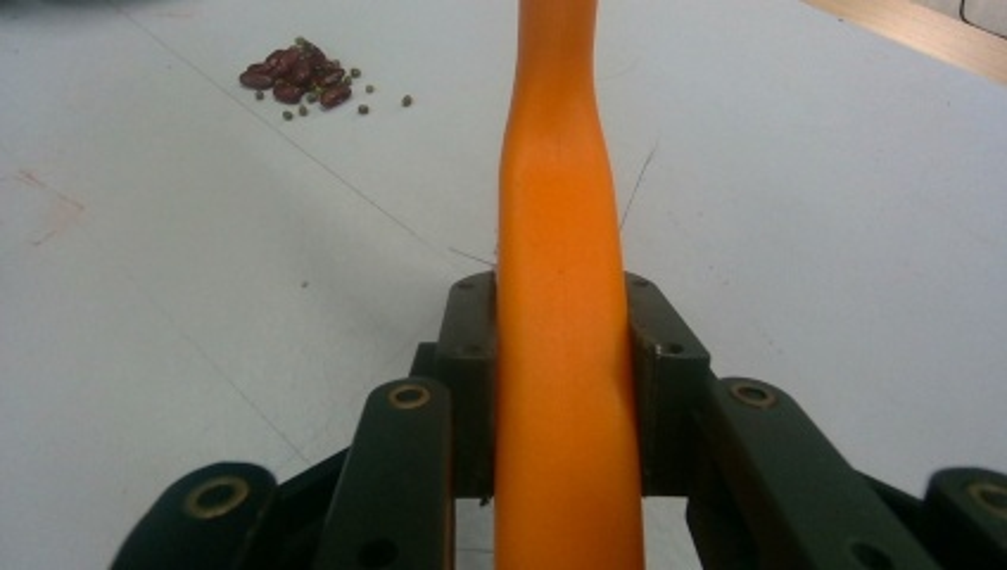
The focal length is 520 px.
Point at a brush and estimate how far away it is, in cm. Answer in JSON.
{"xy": [559, 238], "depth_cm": 9.5}
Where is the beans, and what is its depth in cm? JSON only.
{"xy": [298, 77], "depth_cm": 26.3}
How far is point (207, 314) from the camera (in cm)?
20.2
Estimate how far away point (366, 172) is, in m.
0.24
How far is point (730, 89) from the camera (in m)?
0.29
